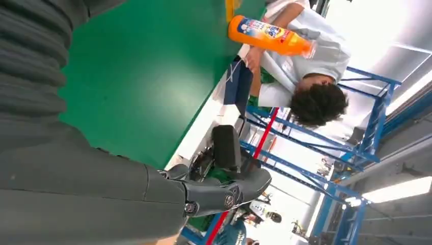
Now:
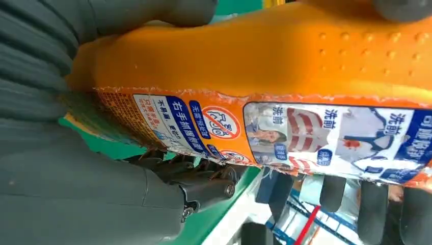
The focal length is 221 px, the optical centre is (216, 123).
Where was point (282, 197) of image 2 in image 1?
[243, 97]
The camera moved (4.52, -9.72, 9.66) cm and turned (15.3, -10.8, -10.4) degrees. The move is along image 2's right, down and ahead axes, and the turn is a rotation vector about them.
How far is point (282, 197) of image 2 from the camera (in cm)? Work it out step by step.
Same point in image 1: (243, 97)
Lens distortion: small
With the camera's turn undone = (243, 97) rotated by (-15.3, 10.8, 10.4) degrees = (286, 166)
Disparity in y = 166 - 197 = -31 px
Pixels from centre = 166 - 123 = 43 px
Depth = (focal length * move down - pixels from centre * move ahead) / disparity = (221 * (-9.72) - 43 * 9.66) / (-31) = (-2148.12 - 415.38) / (-31) = -2563.5 / (-31) = 82.7 cm
